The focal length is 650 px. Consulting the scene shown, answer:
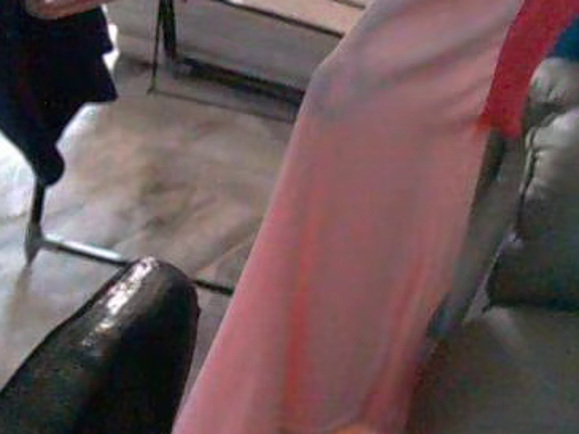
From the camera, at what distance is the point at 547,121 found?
63.8 centimetres

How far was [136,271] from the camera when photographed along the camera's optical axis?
0.308 feet

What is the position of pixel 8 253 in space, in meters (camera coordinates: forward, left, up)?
(1.121, 0.467, -0.063)

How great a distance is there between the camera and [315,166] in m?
0.387

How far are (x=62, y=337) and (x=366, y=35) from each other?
1.077 feet

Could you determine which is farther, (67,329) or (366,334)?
(366,334)

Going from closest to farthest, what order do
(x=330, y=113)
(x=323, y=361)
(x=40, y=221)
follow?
(x=330, y=113), (x=323, y=361), (x=40, y=221)

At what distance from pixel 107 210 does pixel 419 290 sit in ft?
2.866

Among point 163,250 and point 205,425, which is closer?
point 205,425

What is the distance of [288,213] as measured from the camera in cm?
39.5

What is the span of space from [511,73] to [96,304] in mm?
458

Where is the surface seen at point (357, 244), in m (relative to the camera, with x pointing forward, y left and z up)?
(0.442, -0.047, -0.019)

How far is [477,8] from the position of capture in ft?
1.358

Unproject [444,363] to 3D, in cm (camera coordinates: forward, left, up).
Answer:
(57.4, -14.2, -13.4)

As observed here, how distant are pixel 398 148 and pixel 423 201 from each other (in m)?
0.060

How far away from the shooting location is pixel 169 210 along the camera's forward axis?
1300 mm

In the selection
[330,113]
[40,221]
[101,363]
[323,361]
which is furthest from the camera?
[40,221]

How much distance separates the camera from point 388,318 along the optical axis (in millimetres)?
513

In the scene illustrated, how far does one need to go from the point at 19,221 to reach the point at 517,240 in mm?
916

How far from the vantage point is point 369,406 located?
565mm

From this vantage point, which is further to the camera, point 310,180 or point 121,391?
point 310,180

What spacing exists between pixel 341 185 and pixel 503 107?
17.5 cm

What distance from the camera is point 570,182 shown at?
568 mm
